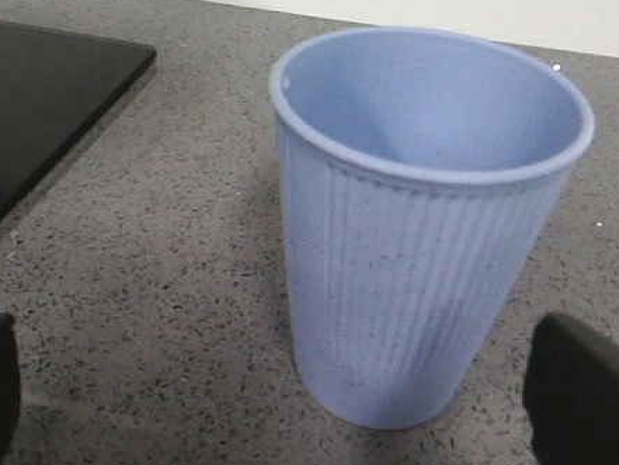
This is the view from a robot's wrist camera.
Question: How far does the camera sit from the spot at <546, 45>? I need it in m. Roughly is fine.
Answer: 0.46

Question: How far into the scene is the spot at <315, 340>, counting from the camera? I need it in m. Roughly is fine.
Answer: 0.21

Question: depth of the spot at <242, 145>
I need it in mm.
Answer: 345

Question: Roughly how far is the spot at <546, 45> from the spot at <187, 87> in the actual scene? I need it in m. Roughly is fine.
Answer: 0.25

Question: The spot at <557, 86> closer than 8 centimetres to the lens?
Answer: No.

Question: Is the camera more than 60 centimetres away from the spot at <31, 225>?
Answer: No.

